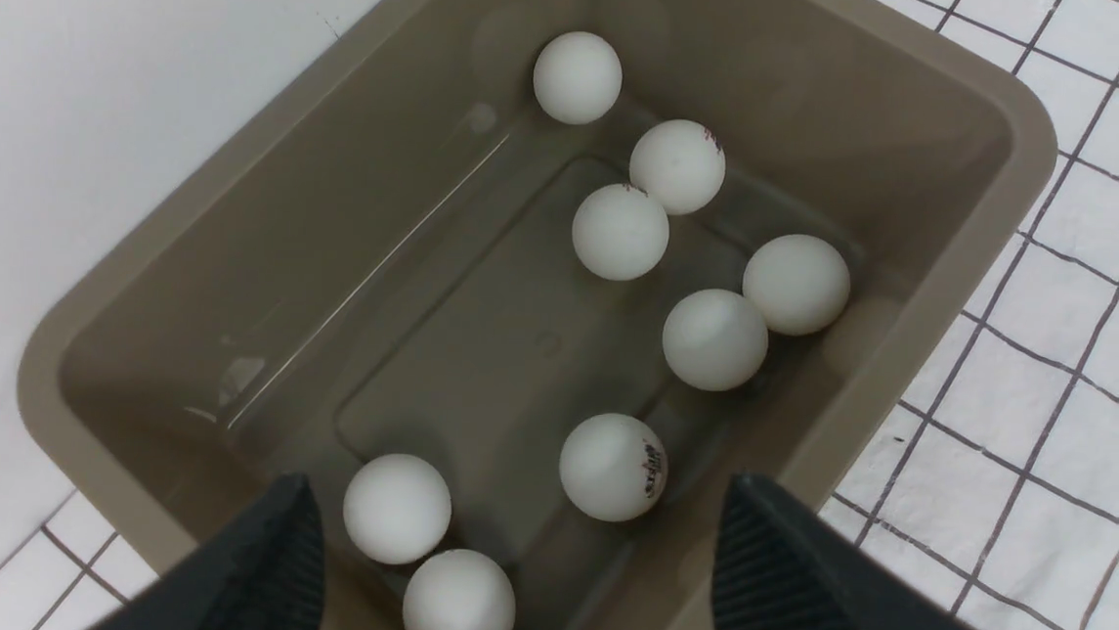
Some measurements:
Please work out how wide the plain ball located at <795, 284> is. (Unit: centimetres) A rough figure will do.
roughly 4 cm
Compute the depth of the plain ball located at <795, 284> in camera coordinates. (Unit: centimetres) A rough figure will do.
roughly 36 cm
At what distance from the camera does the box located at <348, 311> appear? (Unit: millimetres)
roughly 397 mm
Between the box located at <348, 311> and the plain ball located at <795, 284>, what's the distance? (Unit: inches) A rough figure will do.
roughly 8 in
